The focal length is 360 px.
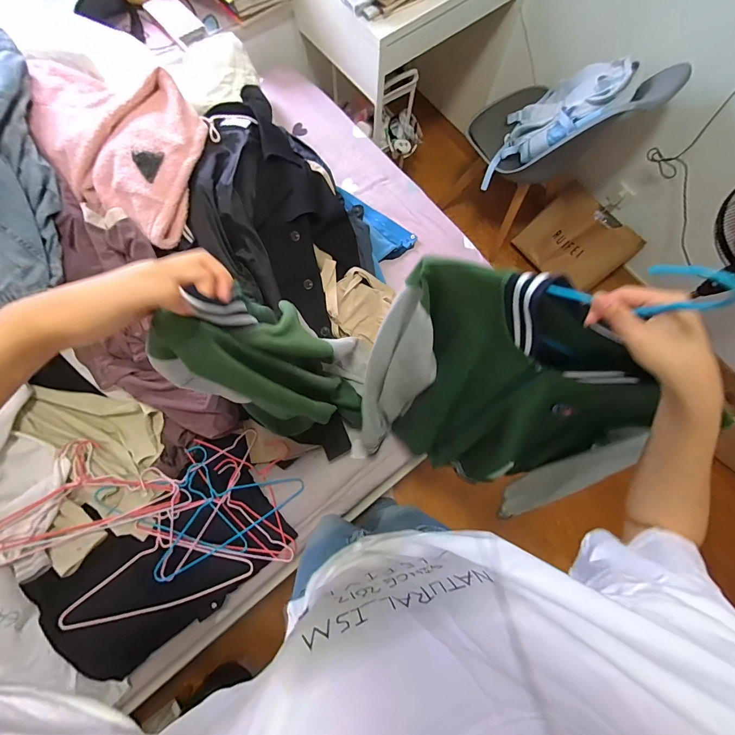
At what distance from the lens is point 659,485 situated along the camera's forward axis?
375mm

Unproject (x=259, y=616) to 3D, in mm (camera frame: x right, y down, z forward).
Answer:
(-317, 728, 1046)

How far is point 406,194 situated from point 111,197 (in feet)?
2.871

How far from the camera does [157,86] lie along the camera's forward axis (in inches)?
34.02

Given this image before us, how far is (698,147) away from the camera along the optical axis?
3.736ft

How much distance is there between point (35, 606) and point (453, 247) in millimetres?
1491

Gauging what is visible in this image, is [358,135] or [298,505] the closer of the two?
[298,505]

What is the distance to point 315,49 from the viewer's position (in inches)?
55.24

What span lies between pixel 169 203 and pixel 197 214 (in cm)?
6.3

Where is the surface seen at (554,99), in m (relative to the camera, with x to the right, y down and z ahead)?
(0.696, -0.999, 1.332)

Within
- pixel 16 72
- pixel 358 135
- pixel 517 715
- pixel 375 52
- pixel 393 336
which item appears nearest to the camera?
pixel 517 715

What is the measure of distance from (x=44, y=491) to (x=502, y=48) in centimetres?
226.9

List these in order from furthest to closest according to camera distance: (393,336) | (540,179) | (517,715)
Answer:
(540,179) → (393,336) → (517,715)

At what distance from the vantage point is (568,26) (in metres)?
1.401

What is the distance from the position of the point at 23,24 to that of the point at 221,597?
171.1cm

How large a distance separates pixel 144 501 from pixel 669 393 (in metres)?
1.115

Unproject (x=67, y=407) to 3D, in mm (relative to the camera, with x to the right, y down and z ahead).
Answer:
(-782, 104, 932)

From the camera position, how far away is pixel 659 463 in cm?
37.2

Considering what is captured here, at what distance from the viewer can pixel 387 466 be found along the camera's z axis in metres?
1.012

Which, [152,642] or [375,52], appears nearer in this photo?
[152,642]

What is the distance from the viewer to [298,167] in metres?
0.974

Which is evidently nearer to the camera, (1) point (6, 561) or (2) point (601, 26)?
(1) point (6, 561)

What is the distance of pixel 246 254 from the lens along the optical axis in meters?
0.915
